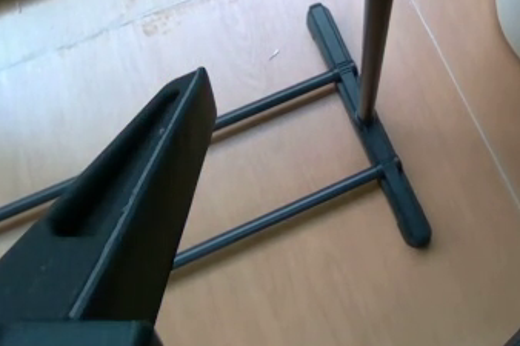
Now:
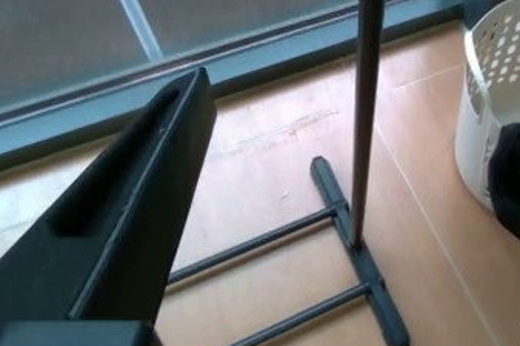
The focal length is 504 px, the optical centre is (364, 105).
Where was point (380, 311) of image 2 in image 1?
[396, 199]
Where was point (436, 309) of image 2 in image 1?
[465, 196]
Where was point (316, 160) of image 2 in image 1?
[313, 9]
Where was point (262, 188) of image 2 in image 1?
[244, 44]
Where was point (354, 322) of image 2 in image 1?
[364, 210]
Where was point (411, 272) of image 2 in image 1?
[435, 151]
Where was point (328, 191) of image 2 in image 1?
[330, 49]
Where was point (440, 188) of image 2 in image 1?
[473, 43]
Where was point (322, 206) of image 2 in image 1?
[322, 69]
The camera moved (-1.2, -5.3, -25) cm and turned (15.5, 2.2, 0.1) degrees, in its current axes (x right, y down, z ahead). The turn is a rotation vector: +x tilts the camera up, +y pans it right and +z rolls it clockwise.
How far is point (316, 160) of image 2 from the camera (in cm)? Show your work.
In image 1: (313, 9)
Lens distortion: small
With the camera's turn undone = (313, 9) rotated by (-15.5, -2.2, -0.1) degrees = (294, 147)
Disparity in x = 294 - 316 = -22 px
Pixels from centre = 294 - 364 = -70 px
Depth = (focal length · move right - pixels from centre · move ahead) / disparity = (504 · (-1.2) - (-70) · (-25)) / (-22) = (-604.8 - 1750) / (-22) = -2354.8 / (-22) = 107.0 cm
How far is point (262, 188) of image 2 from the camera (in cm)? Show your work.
In image 1: (244, 44)
Lens distortion: small
With the camera's turn undone = (244, 44) rotated by (-15.5, -2.2, -0.1) degrees = (223, 182)
Disparity in x = 223 - 262 = -39 px
Pixels from centre = 223 - 364 = -141 px
Depth = (focal length · move right - pixels from centre · move ahead) / disparity = (504 · (-1.2) - (-141) · (-25)) / (-39) = (-604.8 - 3525) / (-39) = -4129.8 / (-39) = 105.9 cm
